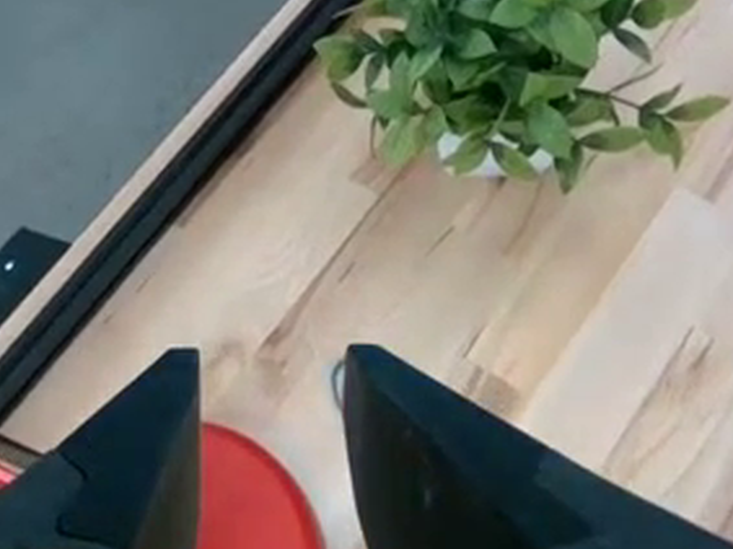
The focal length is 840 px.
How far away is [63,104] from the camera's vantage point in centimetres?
162.3

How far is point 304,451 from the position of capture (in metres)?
0.450

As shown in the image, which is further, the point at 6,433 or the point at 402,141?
the point at 6,433

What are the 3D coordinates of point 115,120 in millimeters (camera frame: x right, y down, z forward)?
(-497, -306, 1600)

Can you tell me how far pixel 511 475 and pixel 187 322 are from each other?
0.425m

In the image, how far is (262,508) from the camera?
412mm

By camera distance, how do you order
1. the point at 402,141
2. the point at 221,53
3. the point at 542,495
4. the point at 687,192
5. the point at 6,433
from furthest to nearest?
1. the point at 221,53
2. the point at 687,192
3. the point at 6,433
4. the point at 402,141
5. the point at 542,495

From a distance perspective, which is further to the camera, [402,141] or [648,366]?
[648,366]

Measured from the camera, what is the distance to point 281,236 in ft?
1.648

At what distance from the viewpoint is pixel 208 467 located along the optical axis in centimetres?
42.1

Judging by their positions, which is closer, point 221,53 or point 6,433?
point 6,433

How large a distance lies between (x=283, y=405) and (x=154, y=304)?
100 mm

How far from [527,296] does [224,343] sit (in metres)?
0.168

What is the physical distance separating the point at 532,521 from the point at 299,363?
40.7 cm

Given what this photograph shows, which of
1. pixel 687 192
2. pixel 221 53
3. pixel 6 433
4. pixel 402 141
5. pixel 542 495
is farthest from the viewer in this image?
pixel 221 53

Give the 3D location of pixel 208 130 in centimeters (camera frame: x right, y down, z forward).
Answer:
(-10.0, -9.1, 52.0)

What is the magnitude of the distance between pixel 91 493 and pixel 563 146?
0.352m

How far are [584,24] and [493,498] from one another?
0.322 meters

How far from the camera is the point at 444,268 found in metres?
0.489

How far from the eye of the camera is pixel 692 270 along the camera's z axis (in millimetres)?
481

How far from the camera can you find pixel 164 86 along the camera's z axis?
1626 mm

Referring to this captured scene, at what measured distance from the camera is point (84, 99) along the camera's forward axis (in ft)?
5.338

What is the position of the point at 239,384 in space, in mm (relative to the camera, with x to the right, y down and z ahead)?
(-71, 61, 466)
